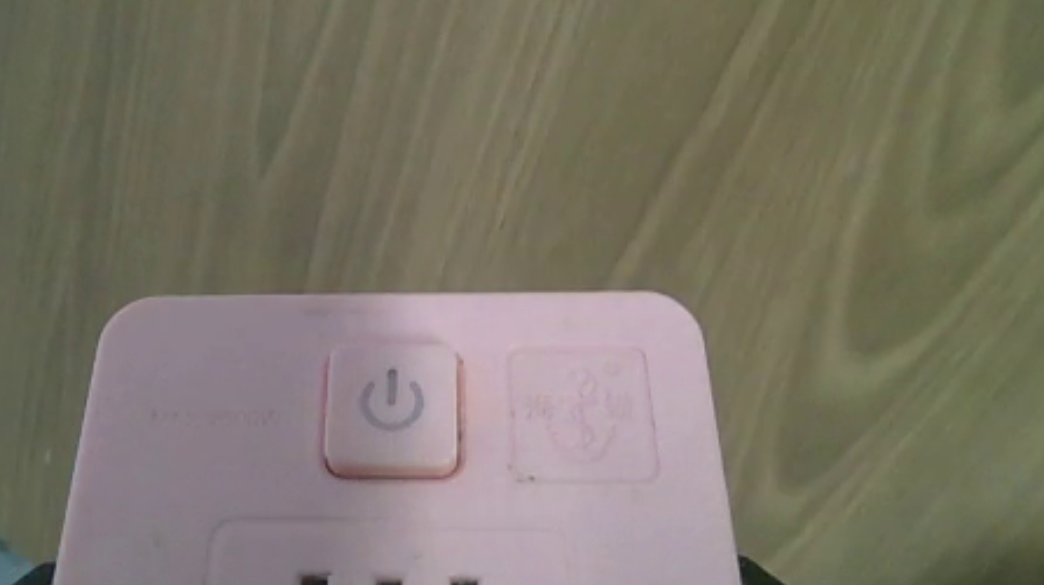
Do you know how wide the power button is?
0.012 m
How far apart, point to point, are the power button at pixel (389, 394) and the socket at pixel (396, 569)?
0.015 m
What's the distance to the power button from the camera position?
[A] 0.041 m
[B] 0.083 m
B
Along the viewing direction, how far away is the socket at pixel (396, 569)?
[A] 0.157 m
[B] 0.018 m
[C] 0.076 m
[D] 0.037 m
C
